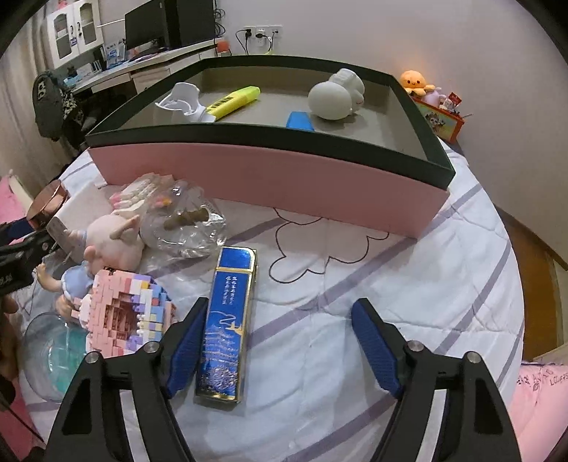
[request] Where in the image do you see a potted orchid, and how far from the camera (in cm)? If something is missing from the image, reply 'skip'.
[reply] skip
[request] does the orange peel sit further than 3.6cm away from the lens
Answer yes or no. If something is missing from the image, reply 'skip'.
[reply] skip
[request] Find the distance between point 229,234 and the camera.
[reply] Somewhere near 13.9cm.
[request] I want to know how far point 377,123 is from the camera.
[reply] I'd estimate 23.3cm.
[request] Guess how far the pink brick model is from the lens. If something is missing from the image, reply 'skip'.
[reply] The pink brick model sits about 8.4cm away.
